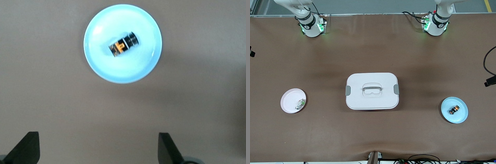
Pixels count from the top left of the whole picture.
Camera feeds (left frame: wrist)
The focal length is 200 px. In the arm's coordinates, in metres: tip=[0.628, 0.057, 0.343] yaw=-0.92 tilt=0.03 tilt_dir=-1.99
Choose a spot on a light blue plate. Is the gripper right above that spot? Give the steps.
Light blue plate: at (99, 57)
Going straight down, the gripper lands at: (105, 77)
Error right in the picture ≈ -0.015 m
Error up in the picture ≈ 0.050 m
Picture right, in the arm's axes = (cos(yaw), sin(yaw)) = (cos(-0.92), sin(-0.92)) = (0.606, -0.796)
Picture up, in the arm's axes = (-sin(yaw), cos(yaw)) = (0.796, 0.606)
Move = error right × picture right + error up × picture up = -0.015 × (0.606, -0.796) + 0.050 × (0.796, 0.606) = (0.031, 0.042) m
Target = tip + move = (0.628, 0.057) + (0.031, 0.042) = (0.659, 0.099) m
Length of the move = √(0.031² + 0.042²) = 0.052 m
Lined up (within 0.02 m)? 0.052 ≥ 0.02, so no
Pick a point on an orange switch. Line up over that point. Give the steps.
Orange switch: at (123, 44)
Going straight down, the gripper lands at: (105, 77)
Error right in the picture ≈ 0.043 m
Error up in the picture ≈ 0.080 m
Picture right, in the arm's axes = (cos(yaw), sin(yaw)) = (cos(-0.92), sin(-0.92)) = (0.606, -0.796)
Picture up, in the arm's axes = (-sin(yaw), cos(yaw)) = (0.796, 0.606)
Move = error right × picture right + error up × picture up = 0.043 × (0.606, -0.796) + 0.080 × (0.796, 0.606) = (0.090, 0.014) m
Target = tip + move = (0.628, 0.057) + (0.090, 0.014) = (0.718, 0.071) m
Length of the move = √(0.090² + 0.014²) = 0.091 m
Lined up already (within 0.02 m)? 0.091 ≥ 0.02, so no
